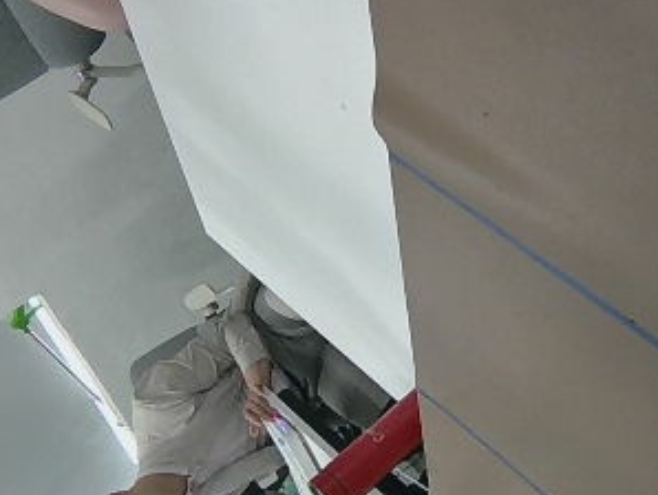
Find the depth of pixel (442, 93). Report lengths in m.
Pixel (442, 93) sits about 0.75 m away.
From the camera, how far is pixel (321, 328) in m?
Around 1.69 m.
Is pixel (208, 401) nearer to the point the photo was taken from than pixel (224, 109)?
Nope.
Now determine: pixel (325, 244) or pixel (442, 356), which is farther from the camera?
Pixel (325, 244), by depth.
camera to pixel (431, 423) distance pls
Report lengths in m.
Estimated at 1.24 m.
